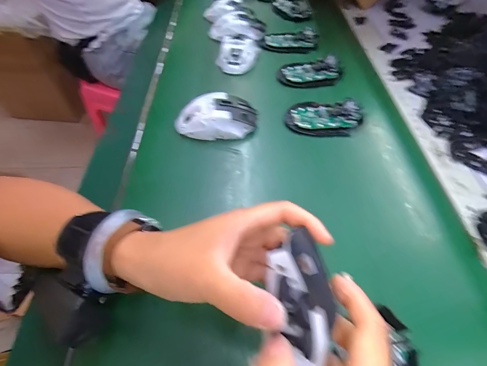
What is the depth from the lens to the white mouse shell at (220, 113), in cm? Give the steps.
Opposite edges: (175, 119), (257, 119)
Physical size across the view ≈ 11.5 cm
Size in pixels = 257 - 175 = 82 px
Focal length ≈ 270 px
Distance = focal length × physical size / size in pixels = 270 × 11.5 / 82 = 37.9 cm
